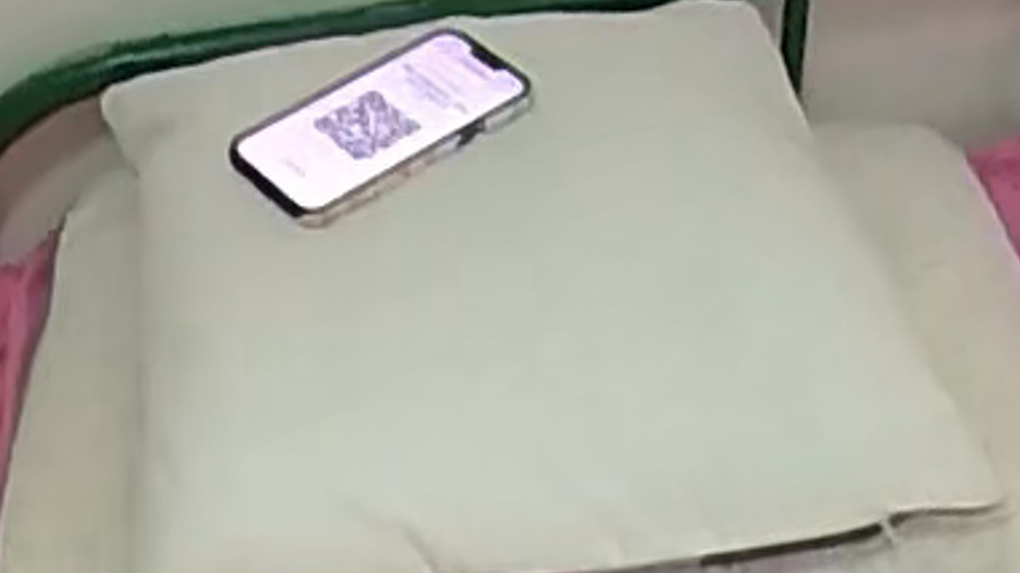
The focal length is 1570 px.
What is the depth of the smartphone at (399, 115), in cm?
83.7
